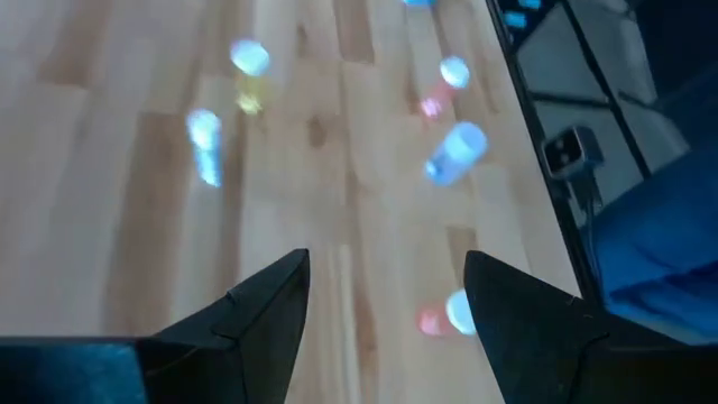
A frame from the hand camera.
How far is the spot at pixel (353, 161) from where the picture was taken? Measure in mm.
342 mm.
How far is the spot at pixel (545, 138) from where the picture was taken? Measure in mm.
404 mm.
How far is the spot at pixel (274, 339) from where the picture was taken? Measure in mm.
73 mm.
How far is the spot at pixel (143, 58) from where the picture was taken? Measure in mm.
328 mm.
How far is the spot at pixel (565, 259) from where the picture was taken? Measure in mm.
359 mm.
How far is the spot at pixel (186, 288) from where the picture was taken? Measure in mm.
259 mm.
